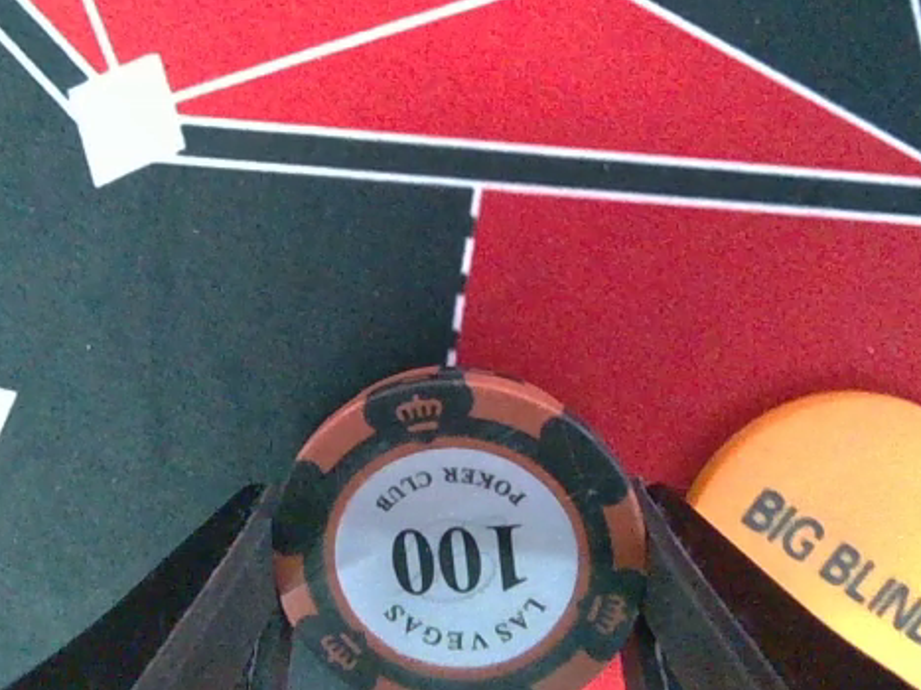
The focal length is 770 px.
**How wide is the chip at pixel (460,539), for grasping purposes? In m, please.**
0.038

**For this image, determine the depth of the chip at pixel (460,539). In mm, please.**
79

